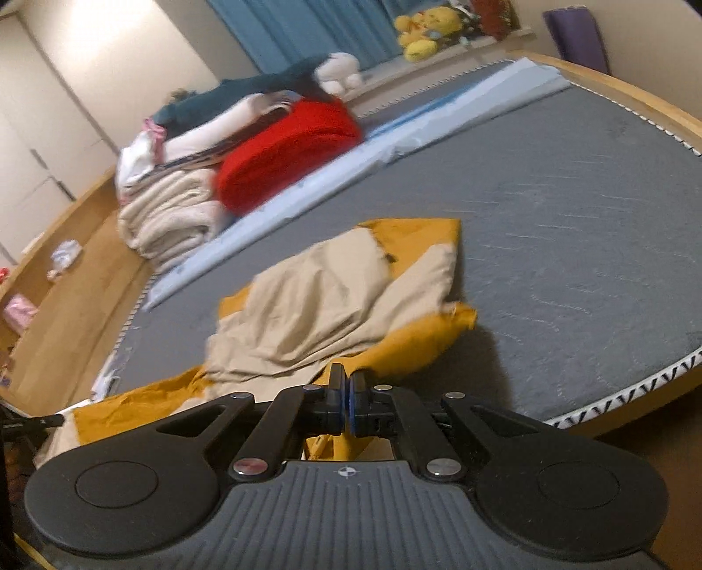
(1) Tell me if the surface at (71, 245) is nearer to the camera than 51cm. Reply YES or NO.
Solution: NO
(2) Could you tell me how far apart the surface at (524, 69) and the mattress at (571, 219) really are?
Solution: Best guess: 75.4cm.
(3) From the viewpoint of this shot, is the surface at (190, 215) under 55cm away? Reply YES or NO.
Solution: NO
(4) What is the depth separation between the mattress at (571, 219) and the surface at (149, 259), the farther of the two?
Solution: Estimated 94.8cm.
